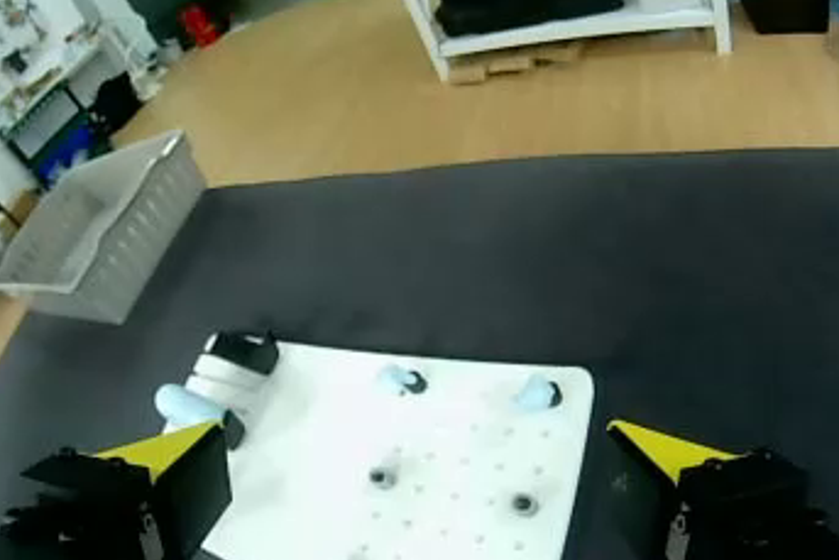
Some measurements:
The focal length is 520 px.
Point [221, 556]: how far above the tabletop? It's 0.0 cm up.
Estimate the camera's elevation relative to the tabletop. The camera is at 25.7 cm.
